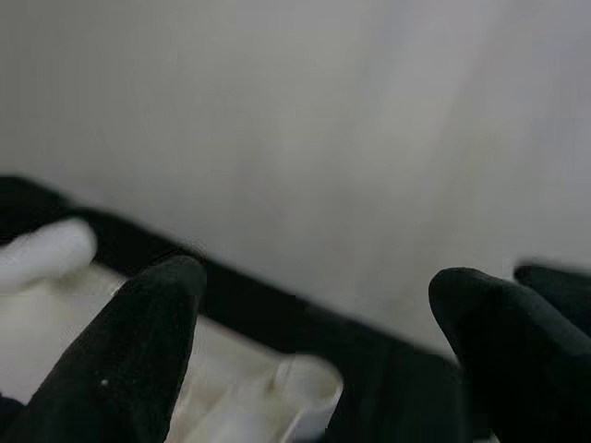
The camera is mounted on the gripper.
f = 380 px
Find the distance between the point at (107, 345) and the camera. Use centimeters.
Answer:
It's 6.1 cm away.
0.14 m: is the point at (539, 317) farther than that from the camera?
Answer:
nope
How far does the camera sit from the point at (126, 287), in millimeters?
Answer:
The camera is 75 mm from the point at (126, 287).
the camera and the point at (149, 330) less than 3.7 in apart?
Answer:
yep
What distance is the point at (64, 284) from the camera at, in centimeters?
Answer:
About 31.7 cm from the camera.
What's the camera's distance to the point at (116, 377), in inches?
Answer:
That's 2.3 in.
